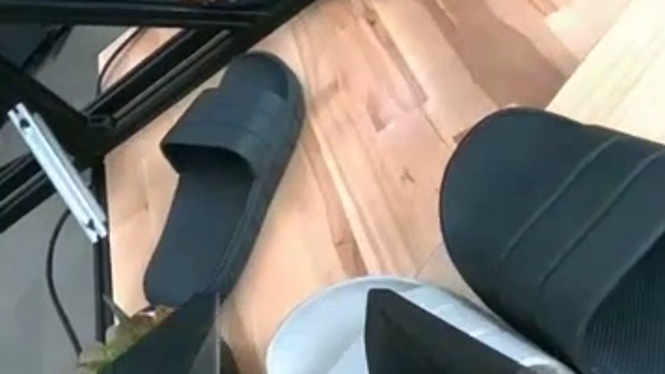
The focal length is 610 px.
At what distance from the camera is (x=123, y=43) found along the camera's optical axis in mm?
711

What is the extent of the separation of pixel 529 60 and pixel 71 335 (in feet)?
1.43

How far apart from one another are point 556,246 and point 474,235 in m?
0.04

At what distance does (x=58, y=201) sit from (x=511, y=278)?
20.99 inches

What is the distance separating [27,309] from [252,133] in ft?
6.16

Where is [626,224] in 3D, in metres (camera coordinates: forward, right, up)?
(0.238, 0.106, -0.014)

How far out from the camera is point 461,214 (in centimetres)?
30.1

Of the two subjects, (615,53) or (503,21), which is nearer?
(615,53)

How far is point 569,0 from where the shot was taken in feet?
1.42

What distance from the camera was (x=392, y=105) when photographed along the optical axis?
466 millimetres

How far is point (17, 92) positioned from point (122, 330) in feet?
1.06

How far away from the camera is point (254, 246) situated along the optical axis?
0.46 meters

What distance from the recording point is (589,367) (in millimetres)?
255

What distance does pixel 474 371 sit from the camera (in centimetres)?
7.6

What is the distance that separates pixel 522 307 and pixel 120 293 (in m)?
0.37

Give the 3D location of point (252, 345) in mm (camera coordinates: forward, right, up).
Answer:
(419, -57, -112)

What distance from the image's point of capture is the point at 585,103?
337 mm

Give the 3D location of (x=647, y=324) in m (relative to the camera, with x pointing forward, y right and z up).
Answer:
(0.269, 0.129, -0.058)

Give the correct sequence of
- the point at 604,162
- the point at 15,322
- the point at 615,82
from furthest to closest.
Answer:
the point at 15,322 > the point at 615,82 > the point at 604,162

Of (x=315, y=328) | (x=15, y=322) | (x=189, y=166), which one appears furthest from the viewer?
(x=15, y=322)

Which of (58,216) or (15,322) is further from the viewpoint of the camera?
(15,322)

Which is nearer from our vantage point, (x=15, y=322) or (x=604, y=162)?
(x=604, y=162)

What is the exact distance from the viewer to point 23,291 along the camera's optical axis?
202.8 cm
